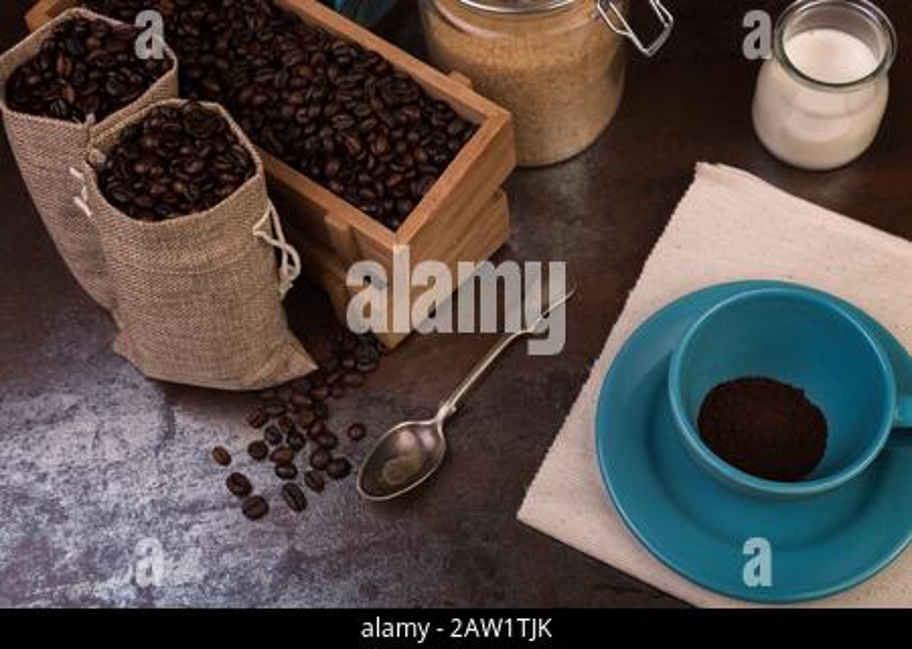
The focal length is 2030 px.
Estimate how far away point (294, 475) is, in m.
0.955
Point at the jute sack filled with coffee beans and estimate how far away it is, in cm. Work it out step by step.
Location: (193, 250)
Edge pixels: (146, 108), (240, 388)
Apparent size = sqrt((240 - 146)^2 + (388 - 108)^2) = 295 px
True size ≈ 13.0 cm
Depth = focal length * true size / apparent size = 2030 * 13.0 / 295 = 89.5 cm
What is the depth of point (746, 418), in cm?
89.7
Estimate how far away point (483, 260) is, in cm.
99.6
